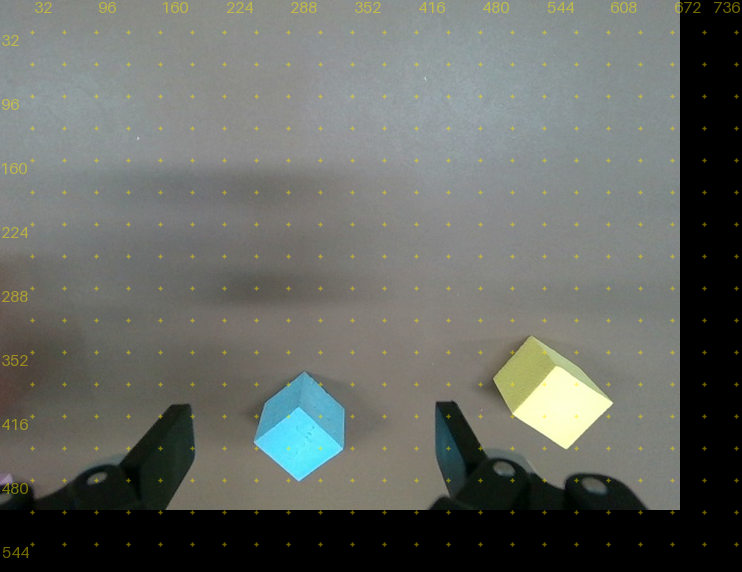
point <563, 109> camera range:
13.3 inches
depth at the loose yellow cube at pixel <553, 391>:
13.6 inches
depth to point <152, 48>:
13.4 inches
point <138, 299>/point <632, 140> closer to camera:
point <632, 140>
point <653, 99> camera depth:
13.1 inches
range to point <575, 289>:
15.0 inches
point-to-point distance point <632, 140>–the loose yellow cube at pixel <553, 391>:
8.7 inches
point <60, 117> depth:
14.1 inches
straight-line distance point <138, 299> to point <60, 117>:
7.0 inches
